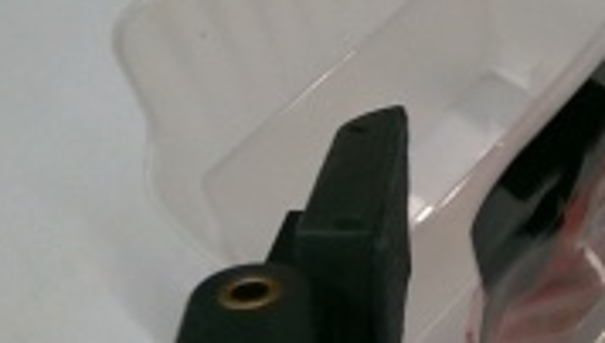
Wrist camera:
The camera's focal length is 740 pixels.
What distance separates point 423,320 from point 103,178?
Options: 287 mm | 137 mm | 66 mm
137 mm
How far is point 103,178 from where the picture was taken?
Options: 1605 mm | 523 mm | 916 mm | 298 mm
298 mm
What is the true 3D distance from point 79,259 to point 304,337?
Options: 157 mm | 487 mm | 229 mm | 334 mm
229 mm
Compute the depth of point 304,337 in camera coordinates.
Options: 64 mm | 116 mm | 210 mm
64 mm
Is point 79,259 nearer the camera than point 423,320 is?
Options: No | Yes
No
For this image, determine the depth of point 368,263.
Options: 72 mm | 34 mm
72 mm
